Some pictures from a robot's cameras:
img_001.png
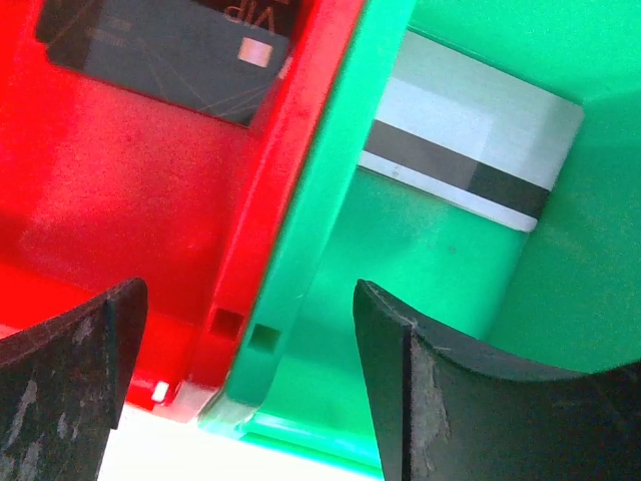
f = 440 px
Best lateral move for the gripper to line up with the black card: left.
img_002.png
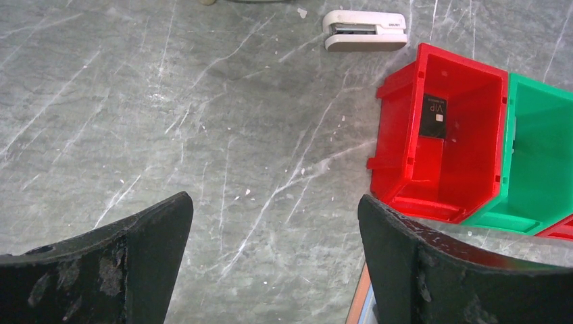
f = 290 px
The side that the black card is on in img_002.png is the right.
